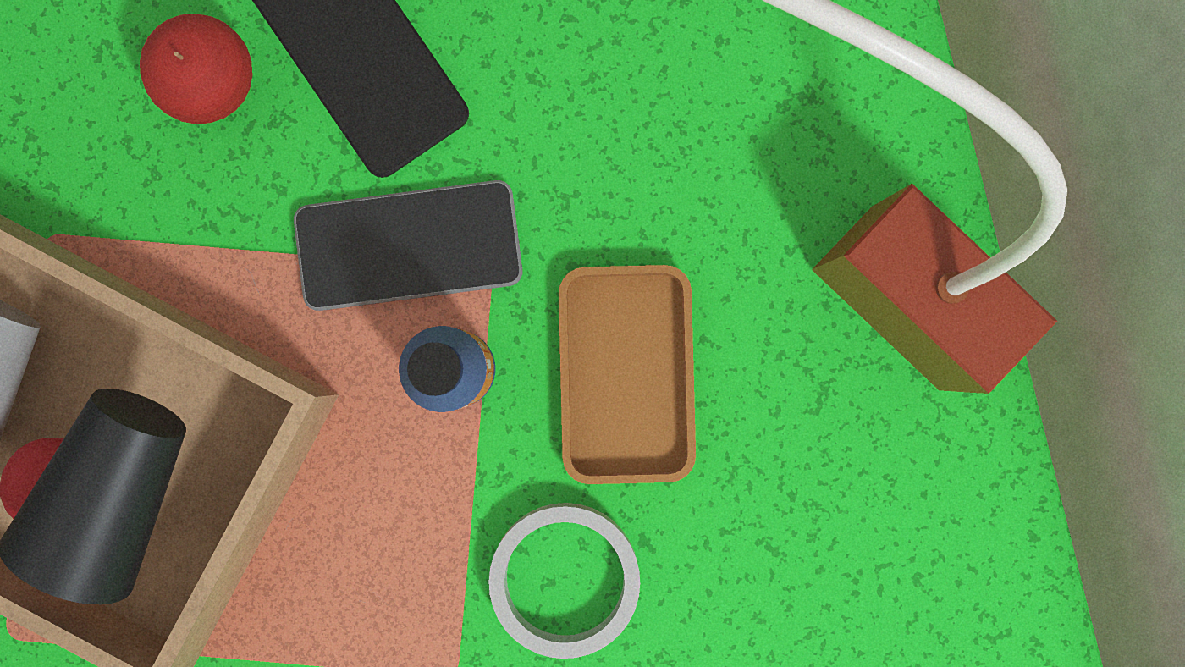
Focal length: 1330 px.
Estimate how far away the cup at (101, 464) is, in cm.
73.5
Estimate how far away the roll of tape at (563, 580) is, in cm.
84.2
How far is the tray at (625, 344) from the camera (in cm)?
85.0
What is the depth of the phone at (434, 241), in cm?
86.1
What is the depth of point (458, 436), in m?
0.862
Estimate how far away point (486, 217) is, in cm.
85.7
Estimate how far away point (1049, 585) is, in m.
0.862
